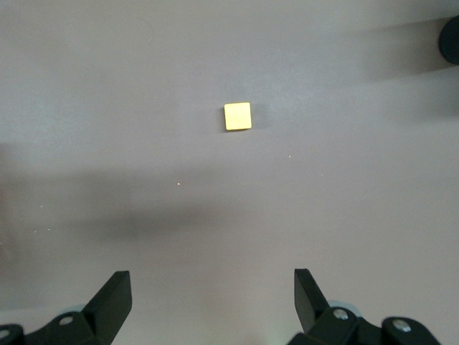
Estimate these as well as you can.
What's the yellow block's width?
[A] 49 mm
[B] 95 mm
A
